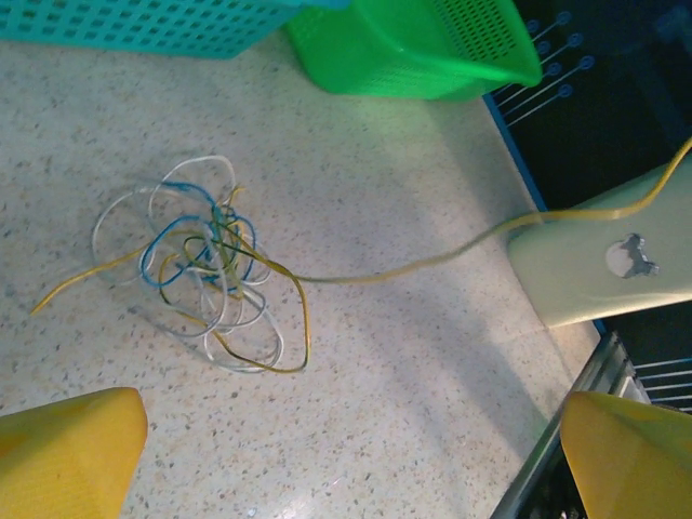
<question>Which side of the image is free of the teal basket at (193,27), left or right?</question>
<answer>right</answer>
<question>If this photo were printed mirror-reversed across a two-page spread, which page would the teal basket at (193,27) be on, left or right?</question>
<answer>right</answer>
